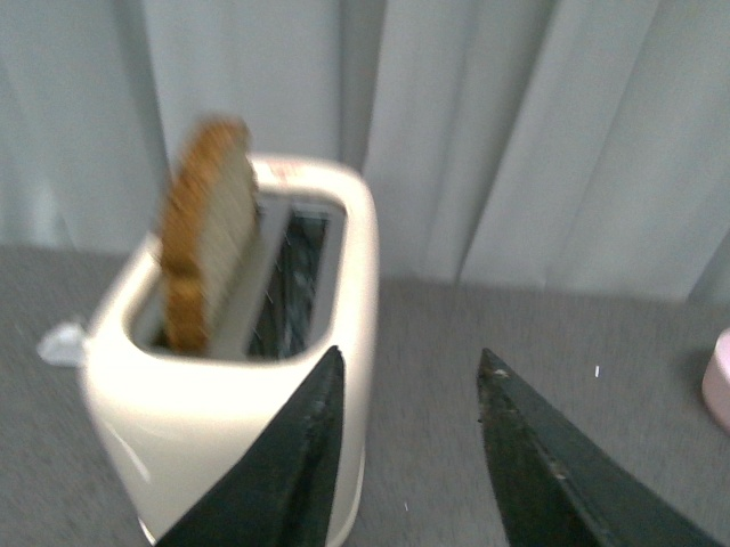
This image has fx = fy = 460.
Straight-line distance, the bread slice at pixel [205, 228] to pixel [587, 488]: 0.147 meters.
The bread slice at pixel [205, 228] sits 0.168 meters from the camera.
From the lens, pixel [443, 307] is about 0.484 meters away.
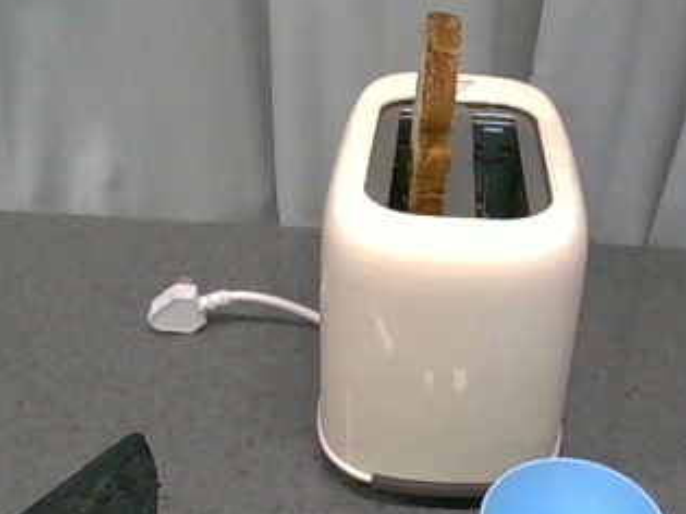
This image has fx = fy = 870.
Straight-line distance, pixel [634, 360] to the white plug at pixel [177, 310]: 0.309 meters.
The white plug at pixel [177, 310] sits 0.591 meters from the camera.
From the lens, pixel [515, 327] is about 0.396 meters away.
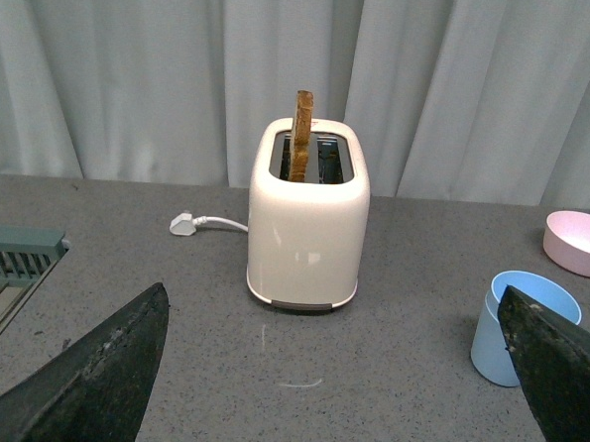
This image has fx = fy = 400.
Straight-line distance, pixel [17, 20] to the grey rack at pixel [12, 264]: 0.352 meters.
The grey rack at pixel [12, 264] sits 0.565 meters from the camera.
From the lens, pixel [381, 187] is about 0.710 meters away.
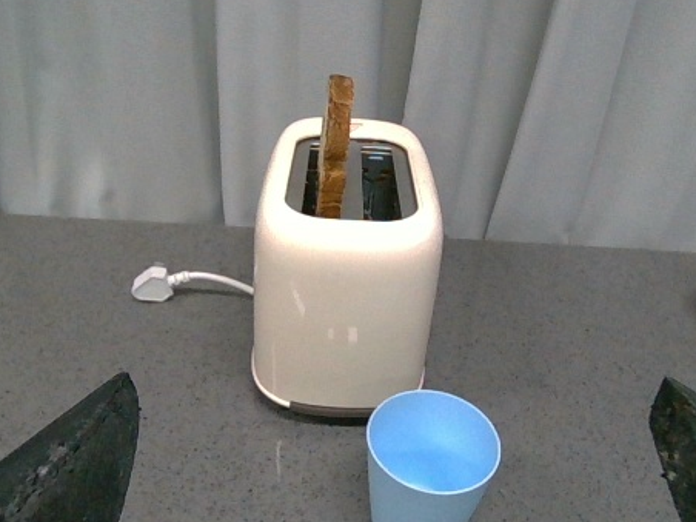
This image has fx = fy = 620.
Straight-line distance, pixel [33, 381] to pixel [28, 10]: 0.367 meters.
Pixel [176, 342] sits 0.533 meters from the camera.
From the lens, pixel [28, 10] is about 0.600 meters away.
